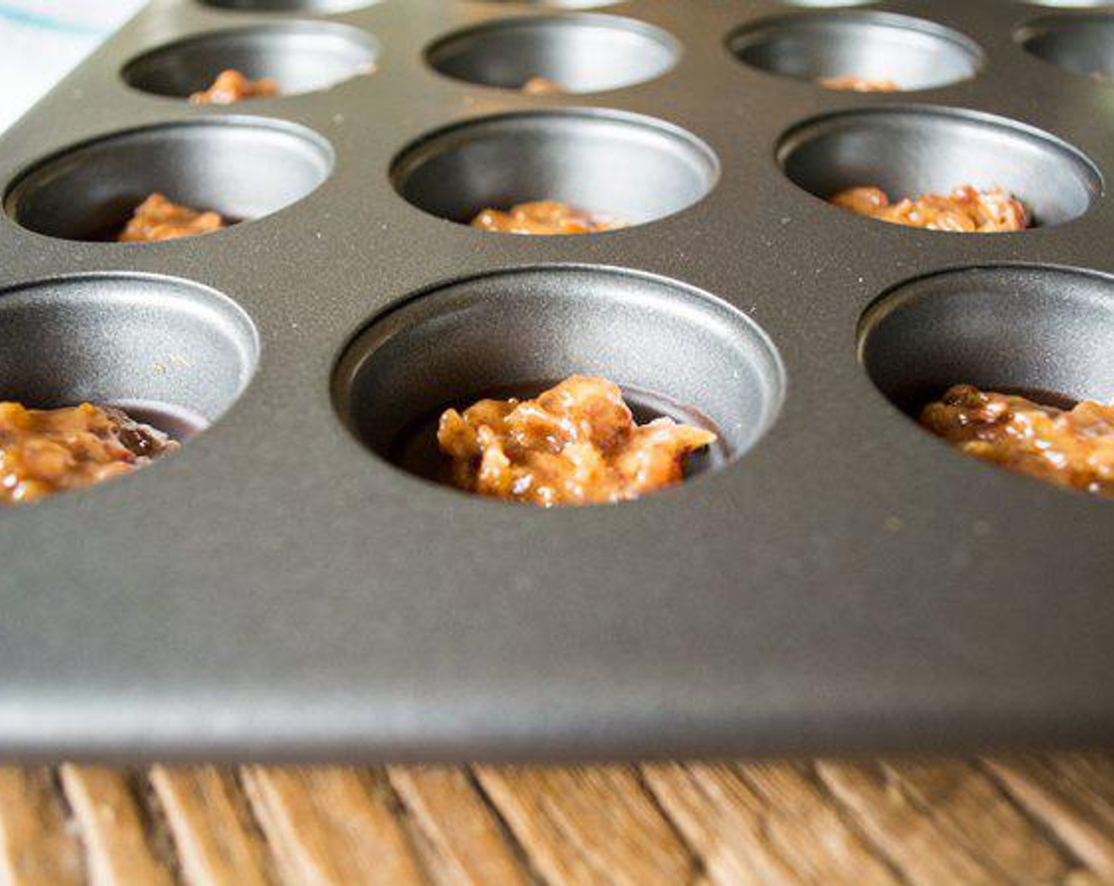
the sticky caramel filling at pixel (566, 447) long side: 3.0 centimeters
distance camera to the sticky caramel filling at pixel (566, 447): 20.3 centimeters
